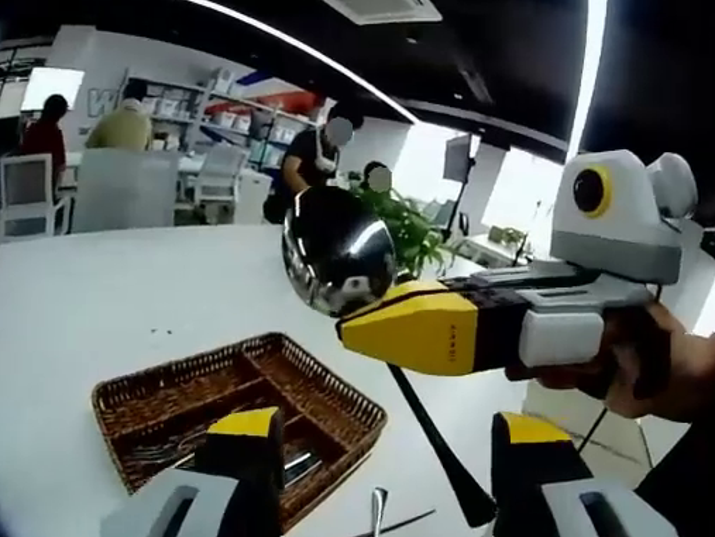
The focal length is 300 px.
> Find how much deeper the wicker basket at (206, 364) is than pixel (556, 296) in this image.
roughly 312 millimeters
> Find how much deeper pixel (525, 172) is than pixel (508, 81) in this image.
roughly 1623 millimeters
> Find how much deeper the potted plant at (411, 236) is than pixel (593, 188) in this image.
roughly 627 millimeters
